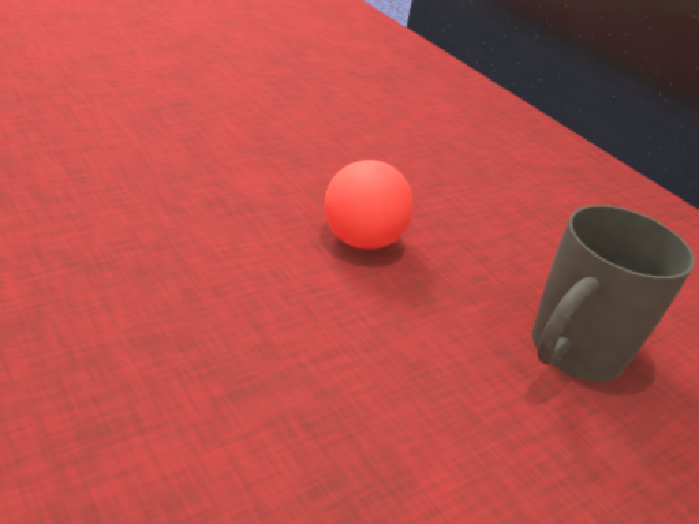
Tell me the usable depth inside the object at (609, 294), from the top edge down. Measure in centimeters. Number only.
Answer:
8.6
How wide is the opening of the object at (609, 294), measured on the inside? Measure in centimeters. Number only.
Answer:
7.4
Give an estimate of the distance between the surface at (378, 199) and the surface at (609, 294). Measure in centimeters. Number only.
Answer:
16.8
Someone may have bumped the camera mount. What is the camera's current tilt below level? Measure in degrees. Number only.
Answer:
36
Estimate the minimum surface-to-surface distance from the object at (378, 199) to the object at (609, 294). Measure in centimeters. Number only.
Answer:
10.8
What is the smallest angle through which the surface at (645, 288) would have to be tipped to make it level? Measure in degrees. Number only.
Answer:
89
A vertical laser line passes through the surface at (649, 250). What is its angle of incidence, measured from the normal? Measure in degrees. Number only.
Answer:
88
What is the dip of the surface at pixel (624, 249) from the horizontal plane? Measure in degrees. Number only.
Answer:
88
